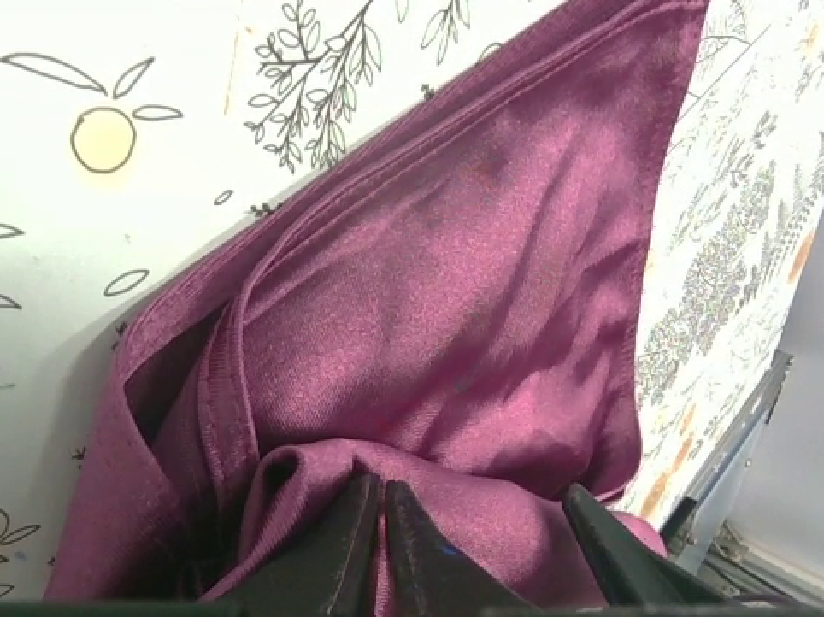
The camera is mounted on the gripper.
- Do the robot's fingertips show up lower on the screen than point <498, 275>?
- Yes.
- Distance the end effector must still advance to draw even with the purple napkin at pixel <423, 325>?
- 33 mm.
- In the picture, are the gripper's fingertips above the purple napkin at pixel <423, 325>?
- No.
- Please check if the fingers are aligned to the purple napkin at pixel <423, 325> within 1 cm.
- No.
